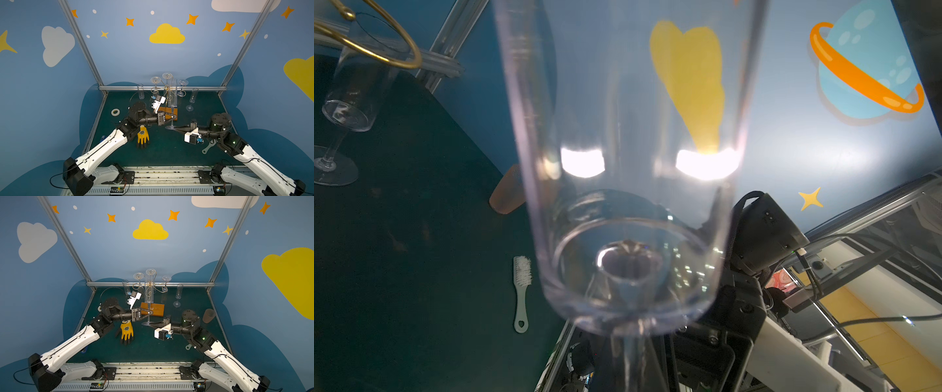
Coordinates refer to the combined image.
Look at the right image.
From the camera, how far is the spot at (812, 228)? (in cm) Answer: About 62.1 cm
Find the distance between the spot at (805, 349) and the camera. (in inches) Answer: About 5.8 in
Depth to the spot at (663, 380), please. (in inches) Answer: About 2.8 in
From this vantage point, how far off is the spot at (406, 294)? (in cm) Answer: About 33.1 cm
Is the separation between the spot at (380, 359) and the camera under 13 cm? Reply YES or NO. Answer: NO
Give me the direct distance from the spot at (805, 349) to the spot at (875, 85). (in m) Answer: About 0.658 m
